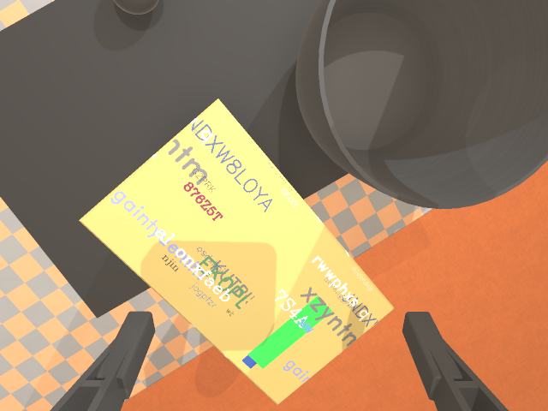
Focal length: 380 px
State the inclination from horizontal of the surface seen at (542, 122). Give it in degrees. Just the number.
89
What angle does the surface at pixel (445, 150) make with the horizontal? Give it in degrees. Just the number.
80
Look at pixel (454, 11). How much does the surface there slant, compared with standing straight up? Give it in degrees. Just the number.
11
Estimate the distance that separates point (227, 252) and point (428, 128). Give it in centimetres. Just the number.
27.7
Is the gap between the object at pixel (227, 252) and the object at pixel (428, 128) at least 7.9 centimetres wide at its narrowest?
no
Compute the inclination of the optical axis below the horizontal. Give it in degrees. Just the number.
74
